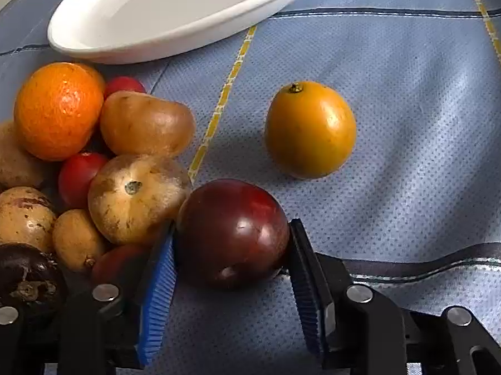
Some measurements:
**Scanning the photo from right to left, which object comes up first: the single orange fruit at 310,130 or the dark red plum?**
The single orange fruit.

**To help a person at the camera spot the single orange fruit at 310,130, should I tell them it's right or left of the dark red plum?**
Right.

